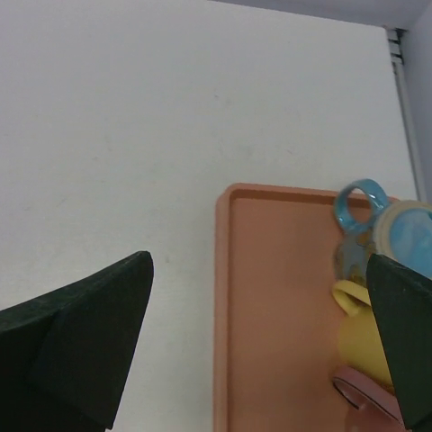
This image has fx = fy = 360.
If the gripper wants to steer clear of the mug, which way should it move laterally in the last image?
left
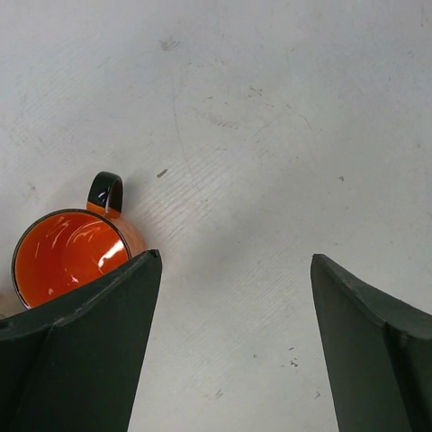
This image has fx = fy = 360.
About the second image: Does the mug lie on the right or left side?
left
